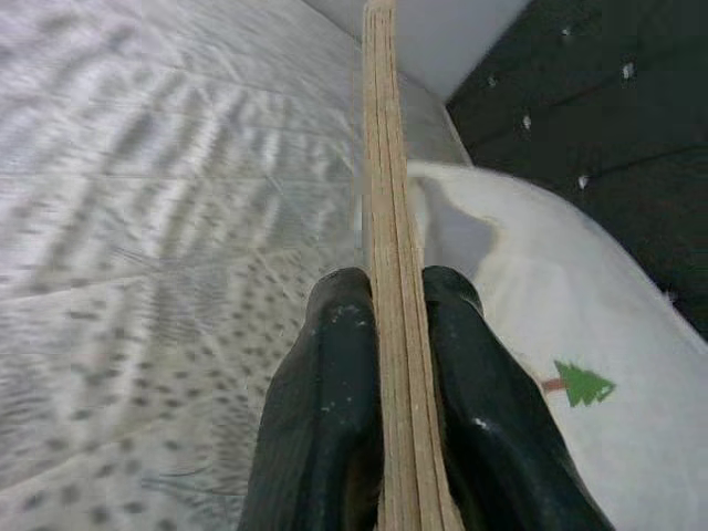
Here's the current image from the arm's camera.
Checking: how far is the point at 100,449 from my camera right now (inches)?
About 9.2 in from the camera.
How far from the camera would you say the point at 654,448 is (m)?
Roughly 0.322 m from the viewpoint.
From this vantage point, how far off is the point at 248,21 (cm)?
Somewhere near 79.8 cm.
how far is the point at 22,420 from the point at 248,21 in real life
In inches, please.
About 30.4 in.
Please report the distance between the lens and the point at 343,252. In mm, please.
It's roughly 502 mm from the lens.
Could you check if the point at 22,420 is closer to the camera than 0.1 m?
No.
